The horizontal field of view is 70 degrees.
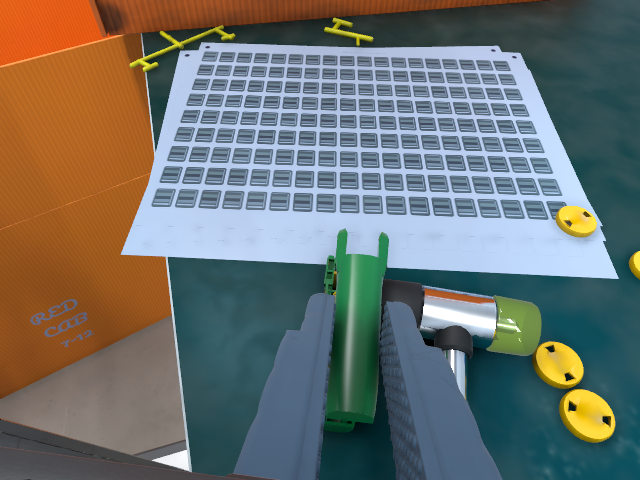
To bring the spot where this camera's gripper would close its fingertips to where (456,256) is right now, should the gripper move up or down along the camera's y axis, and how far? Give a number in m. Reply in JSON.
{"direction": "up", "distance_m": 0.027}

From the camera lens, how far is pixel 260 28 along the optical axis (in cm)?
45.8

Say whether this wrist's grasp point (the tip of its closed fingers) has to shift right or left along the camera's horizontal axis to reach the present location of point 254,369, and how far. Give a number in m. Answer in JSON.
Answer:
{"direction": "left", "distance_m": 0.051}

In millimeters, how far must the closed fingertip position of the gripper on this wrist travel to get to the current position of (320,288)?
68

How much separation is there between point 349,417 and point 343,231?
0.315 feet

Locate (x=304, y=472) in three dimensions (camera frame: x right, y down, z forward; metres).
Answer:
(-0.003, 0.046, 0.091)

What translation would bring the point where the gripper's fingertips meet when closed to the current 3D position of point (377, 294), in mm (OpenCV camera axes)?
(10, -12, 10)

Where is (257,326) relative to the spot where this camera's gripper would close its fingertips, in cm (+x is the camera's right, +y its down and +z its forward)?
(-5.1, 1.1, 5.0)

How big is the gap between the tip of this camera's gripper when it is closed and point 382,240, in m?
0.051

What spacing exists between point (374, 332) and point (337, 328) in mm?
16

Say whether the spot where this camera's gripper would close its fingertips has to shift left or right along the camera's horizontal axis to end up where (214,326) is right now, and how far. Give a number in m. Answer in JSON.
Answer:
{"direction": "left", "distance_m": 0.075}

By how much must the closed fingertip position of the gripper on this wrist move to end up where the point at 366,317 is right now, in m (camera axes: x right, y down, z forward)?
(0.004, -0.002, 0.000)

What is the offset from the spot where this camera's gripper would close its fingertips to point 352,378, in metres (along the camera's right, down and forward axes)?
(-0.004, 0.019, -0.018)

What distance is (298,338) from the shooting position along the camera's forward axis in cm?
15.2

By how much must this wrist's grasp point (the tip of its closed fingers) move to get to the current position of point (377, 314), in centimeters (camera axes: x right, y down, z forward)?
(0.9, -0.3, 0.4)

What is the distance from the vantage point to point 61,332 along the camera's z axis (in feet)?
3.052

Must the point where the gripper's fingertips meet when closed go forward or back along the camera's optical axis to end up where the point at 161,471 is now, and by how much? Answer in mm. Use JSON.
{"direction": "back", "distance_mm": 132}

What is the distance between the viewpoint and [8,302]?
0.805 metres

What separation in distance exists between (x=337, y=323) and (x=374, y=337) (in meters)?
0.018

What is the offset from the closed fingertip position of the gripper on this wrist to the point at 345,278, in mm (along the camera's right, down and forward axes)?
(-5, -19, 14)
